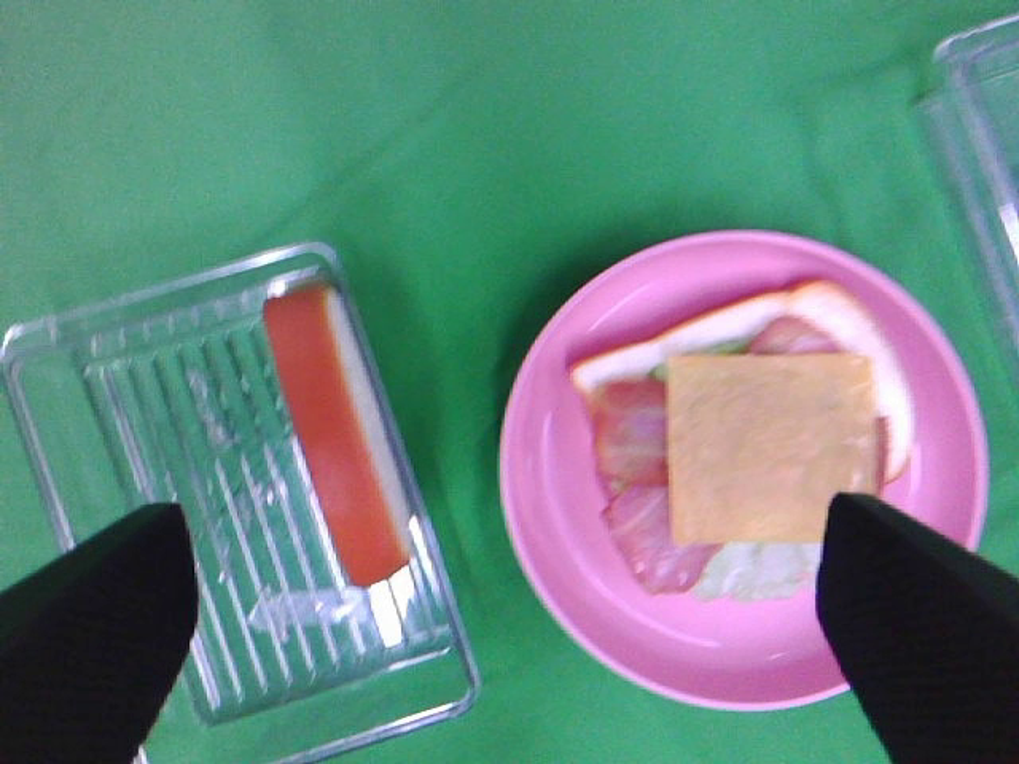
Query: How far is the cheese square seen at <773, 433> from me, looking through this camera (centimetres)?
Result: About 33.4 cm
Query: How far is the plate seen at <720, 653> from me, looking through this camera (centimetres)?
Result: About 34.8 cm
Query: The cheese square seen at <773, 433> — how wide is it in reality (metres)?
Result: About 0.088 m
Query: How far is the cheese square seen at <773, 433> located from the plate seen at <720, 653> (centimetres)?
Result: About 10.1 cm
